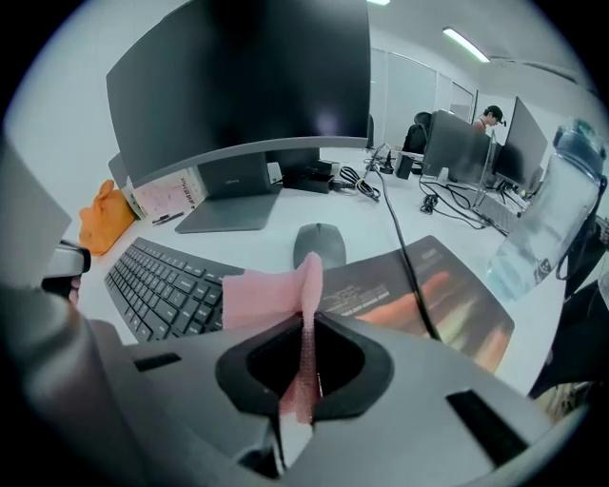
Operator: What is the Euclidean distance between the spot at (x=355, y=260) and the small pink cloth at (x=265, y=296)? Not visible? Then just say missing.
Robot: Approximately 119 millimetres
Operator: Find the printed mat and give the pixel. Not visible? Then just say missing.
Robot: (x=429, y=296)
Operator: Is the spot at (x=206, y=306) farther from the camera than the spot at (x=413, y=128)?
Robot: No
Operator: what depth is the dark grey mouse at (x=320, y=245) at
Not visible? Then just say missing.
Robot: Approximately 161 millimetres
